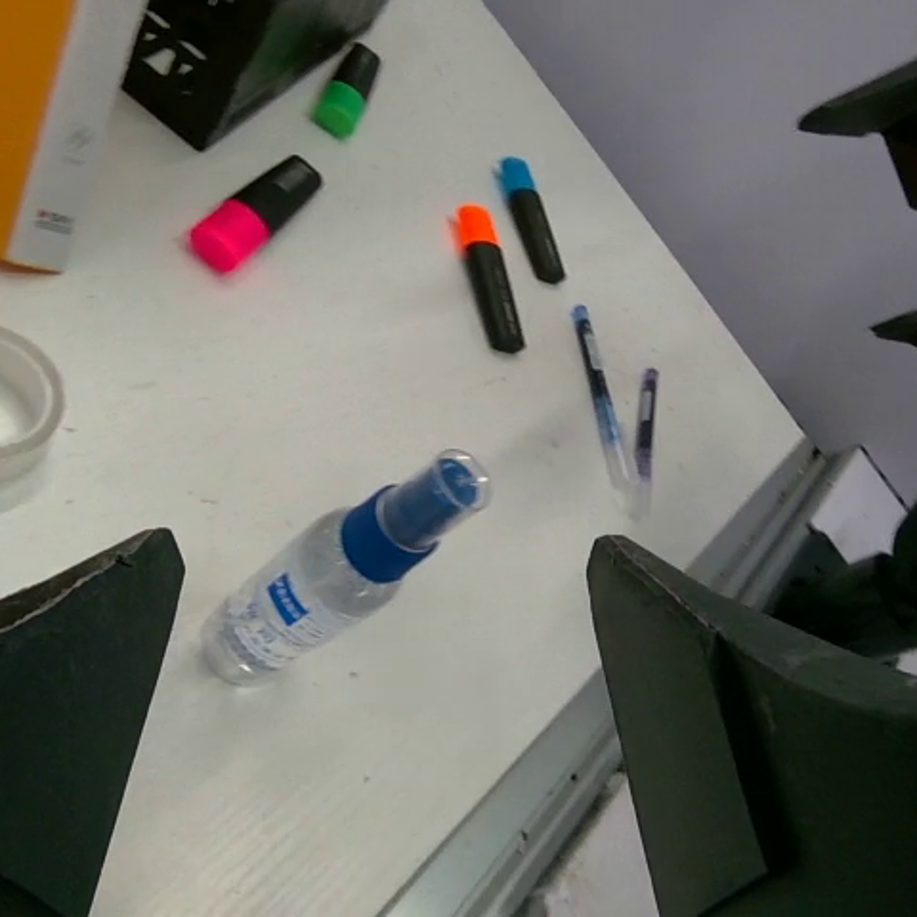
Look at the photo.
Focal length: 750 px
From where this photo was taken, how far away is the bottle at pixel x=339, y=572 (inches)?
Around 7.9 in.
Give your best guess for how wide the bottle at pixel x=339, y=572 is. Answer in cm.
Around 2.9 cm.
